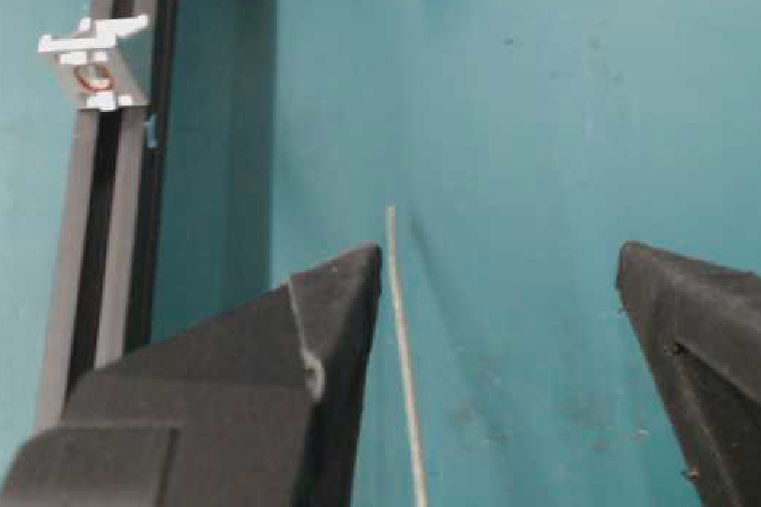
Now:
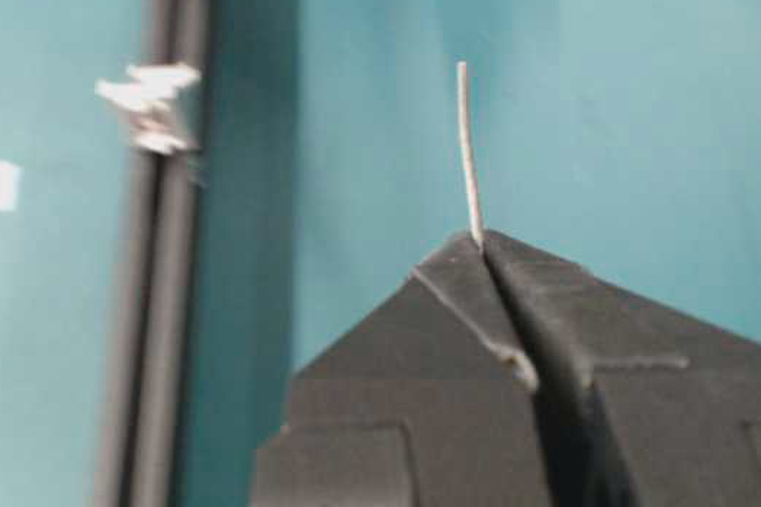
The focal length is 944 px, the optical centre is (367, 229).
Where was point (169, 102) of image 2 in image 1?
[110, 53]
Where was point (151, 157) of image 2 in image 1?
[94, 117]
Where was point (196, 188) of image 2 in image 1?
[145, 150]
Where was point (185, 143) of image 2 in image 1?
[130, 98]
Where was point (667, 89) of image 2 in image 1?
[682, 24]
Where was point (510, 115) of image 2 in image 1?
[505, 58]
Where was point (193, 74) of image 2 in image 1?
[142, 20]
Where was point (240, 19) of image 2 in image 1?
out of view
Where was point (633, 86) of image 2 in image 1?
[644, 21]
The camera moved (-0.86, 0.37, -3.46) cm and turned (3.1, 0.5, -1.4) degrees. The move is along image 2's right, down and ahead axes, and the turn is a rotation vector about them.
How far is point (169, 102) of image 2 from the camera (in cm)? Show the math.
In image 1: (110, 53)
Lens distortion: small
Without the rotation = (110, 53) rotated by (-3.1, -0.5, 1.4) degrees = (107, 99)
Disparity in x = 107 - 169 = -62 px
Pixels from centre = 107 - 367 = -260 px
Depth = (focal length * move right - pixels from centre * move ahead) / disparity = (944 * (-0.86) - (-260) * (-3.46)) / (-62) = (-811.84 - 899.6) / (-62) = -1711.44 / (-62) = 27.6 cm
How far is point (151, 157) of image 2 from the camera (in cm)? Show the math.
In image 1: (94, 117)
Lens distortion: small
Without the rotation = (94, 117) rotated by (-3.1, -0.5, 1.4) degrees = (89, 162)
Disparity in x = 89 - 151 = -62 px
Pixels from centre = 89 - 367 = -278 px
Depth = (focal length * move right - pixels from centre * move ahead) / disparity = (944 * (-0.86) - (-278) * (-3.46)) / (-62) = (-811.84 - 961.88) / (-62) = -1773.72 / (-62) = 28.6 cm
